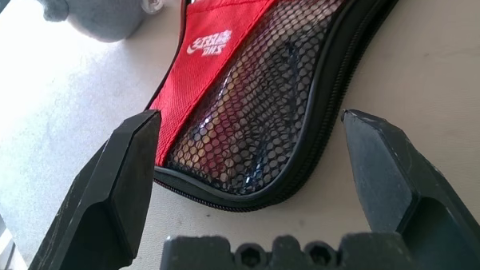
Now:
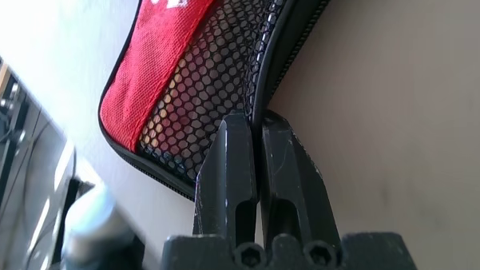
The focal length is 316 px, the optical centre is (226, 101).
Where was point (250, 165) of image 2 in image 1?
on the gripper
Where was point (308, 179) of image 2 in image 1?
on the gripper
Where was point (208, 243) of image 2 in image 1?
on the gripper
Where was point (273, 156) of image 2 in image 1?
on the gripper
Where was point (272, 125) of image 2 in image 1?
on the gripper
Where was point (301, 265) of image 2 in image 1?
on the gripper
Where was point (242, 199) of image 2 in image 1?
on the gripper
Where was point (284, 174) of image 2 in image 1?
on the gripper
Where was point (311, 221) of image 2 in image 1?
on the gripper
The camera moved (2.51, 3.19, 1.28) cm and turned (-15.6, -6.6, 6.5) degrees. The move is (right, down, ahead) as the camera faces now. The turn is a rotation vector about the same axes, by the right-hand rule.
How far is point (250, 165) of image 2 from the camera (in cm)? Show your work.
Match in image 1: it moves with the camera, so can't triangulate
Depth ≈ 8.8 cm
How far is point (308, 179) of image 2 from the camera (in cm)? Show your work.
Match in image 1: it moves with the camera, so can't triangulate
Depth ≈ 8.5 cm
